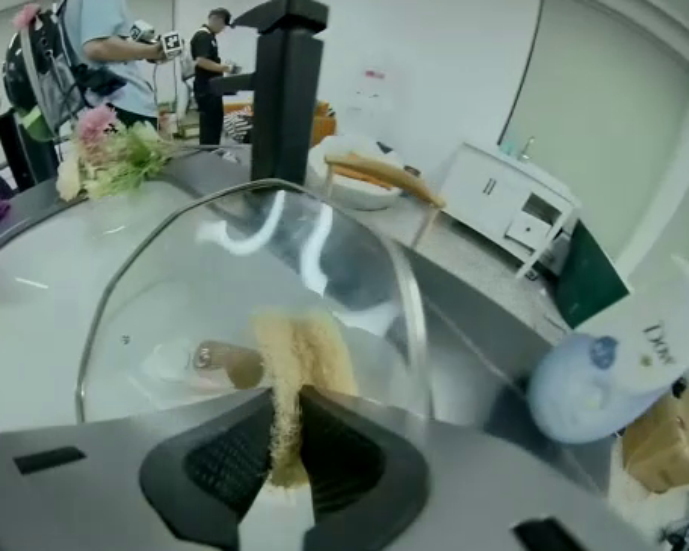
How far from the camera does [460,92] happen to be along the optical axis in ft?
5.740

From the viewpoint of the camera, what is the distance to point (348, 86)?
2264mm

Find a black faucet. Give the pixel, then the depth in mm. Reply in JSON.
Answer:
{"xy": [284, 92], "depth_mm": 142}

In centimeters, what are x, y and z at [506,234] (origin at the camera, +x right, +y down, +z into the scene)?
(133.2, -32.5, 172.5)

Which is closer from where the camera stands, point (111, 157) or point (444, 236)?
point (111, 157)

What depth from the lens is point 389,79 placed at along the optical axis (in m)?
1.891

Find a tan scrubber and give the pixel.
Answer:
(299, 340)

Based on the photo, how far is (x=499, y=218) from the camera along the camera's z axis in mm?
1708

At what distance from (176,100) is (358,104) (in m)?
3.149

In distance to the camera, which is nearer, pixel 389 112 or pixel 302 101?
pixel 302 101

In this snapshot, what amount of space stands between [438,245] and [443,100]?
1.434 m

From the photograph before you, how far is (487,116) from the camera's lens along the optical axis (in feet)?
5.730

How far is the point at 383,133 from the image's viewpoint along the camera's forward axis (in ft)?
7.437

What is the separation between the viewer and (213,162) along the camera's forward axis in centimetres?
27.9

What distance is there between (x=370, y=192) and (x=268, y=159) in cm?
176.7

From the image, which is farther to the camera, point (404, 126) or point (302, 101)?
point (404, 126)

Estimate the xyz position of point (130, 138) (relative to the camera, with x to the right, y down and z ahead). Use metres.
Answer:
(-0.269, -0.186, 0.190)

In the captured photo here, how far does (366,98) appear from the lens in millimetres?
1962

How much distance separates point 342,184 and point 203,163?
64.11 inches
